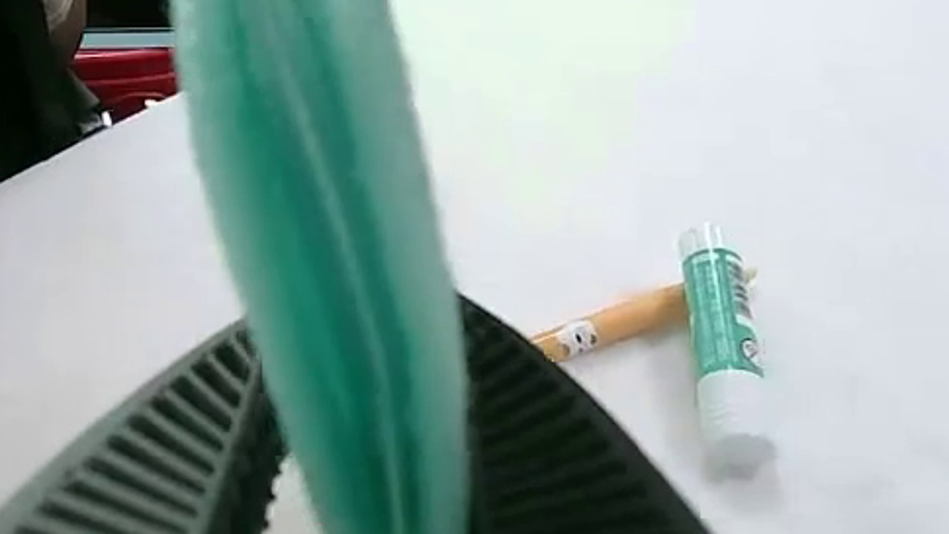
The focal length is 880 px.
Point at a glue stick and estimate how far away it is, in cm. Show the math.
Location: (728, 366)
Endpoints: (708, 225), (742, 473)
Size in the image = sqrt((742 - 708)^2 + (473 - 225)^2) = 250 px
True size ≈ 8.4 cm
Depth = focal length * true size / size in the image = 880 * 8.4 / 250 = 29.6 cm
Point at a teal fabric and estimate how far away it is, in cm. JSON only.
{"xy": [310, 157], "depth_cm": 10.2}
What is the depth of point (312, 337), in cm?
10.1
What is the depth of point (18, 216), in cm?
46.1
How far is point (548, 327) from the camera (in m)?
0.331
